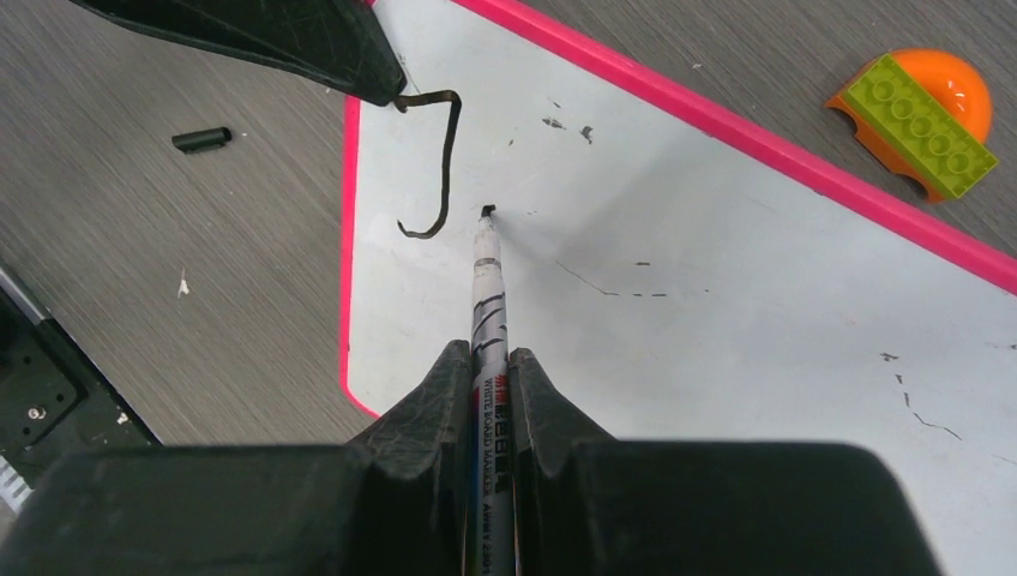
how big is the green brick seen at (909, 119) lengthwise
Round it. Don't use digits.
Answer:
ten centimetres
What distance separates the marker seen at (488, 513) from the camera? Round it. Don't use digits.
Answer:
ten centimetres
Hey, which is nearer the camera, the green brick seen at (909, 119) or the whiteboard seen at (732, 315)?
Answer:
the whiteboard
